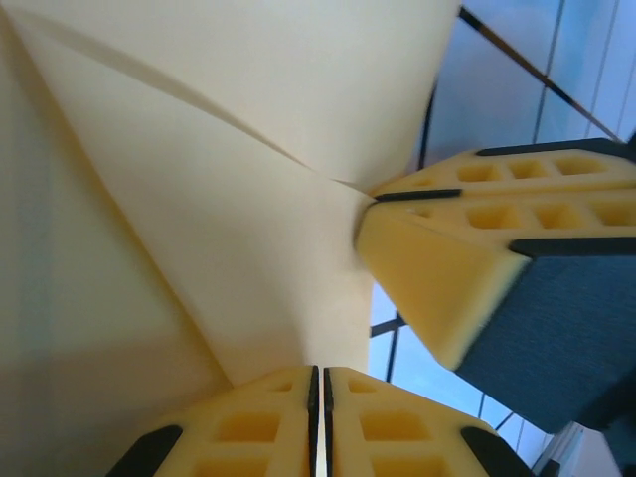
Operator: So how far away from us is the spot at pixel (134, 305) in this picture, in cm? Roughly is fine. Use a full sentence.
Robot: From the viewpoint of this photo, the spot at pixel (134, 305) is 7cm away.
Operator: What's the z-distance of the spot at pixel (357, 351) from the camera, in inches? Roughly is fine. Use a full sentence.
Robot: Relative to the camera, the spot at pixel (357, 351) sits at a depth of 5in.
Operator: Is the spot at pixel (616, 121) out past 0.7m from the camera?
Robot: No
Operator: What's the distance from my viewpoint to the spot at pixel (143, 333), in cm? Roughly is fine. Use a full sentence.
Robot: The z-distance from the camera to the spot at pixel (143, 333) is 7cm.
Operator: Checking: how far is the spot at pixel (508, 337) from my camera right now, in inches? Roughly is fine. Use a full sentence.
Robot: The distance between the lens and the spot at pixel (508, 337) is 3in.
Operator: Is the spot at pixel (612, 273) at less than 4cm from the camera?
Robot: No
